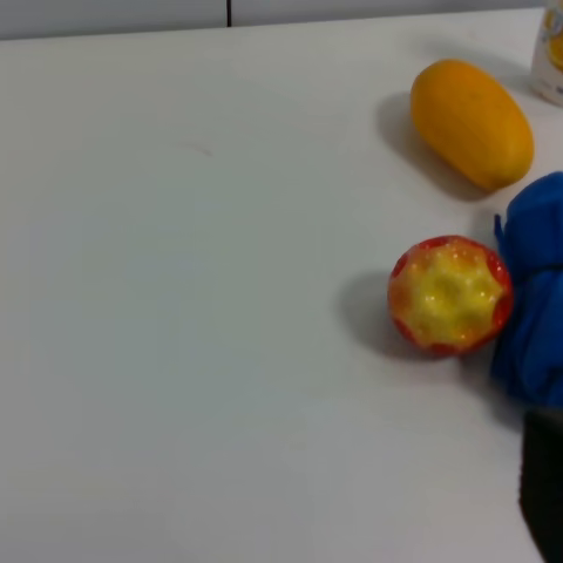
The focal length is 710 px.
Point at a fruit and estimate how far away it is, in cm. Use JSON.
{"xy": [468, 117], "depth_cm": 50.2}
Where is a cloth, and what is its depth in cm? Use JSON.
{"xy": [551, 351], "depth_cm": 38.4}
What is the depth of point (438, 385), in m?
0.427
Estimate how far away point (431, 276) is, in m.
0.402
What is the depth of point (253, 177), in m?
0.538
